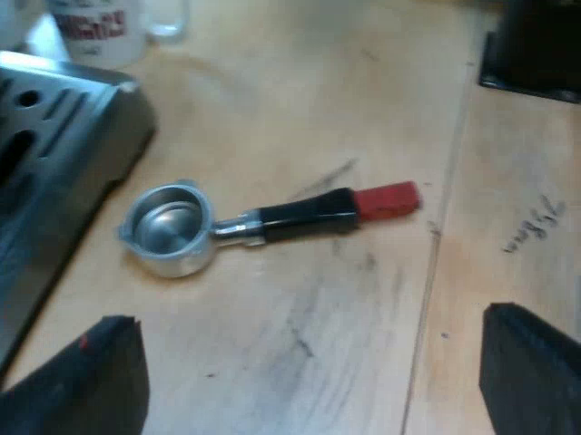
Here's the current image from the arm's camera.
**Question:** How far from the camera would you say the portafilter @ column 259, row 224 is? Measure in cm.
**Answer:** 38.4 cm

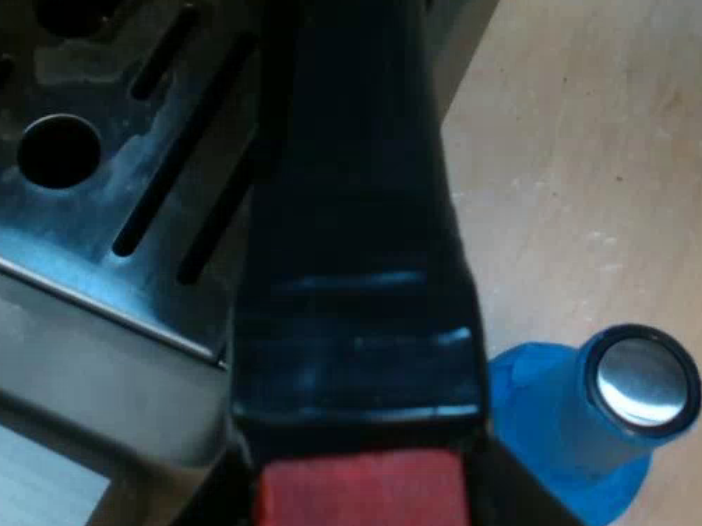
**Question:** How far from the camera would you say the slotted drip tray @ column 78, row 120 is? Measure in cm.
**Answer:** 19.8 cm

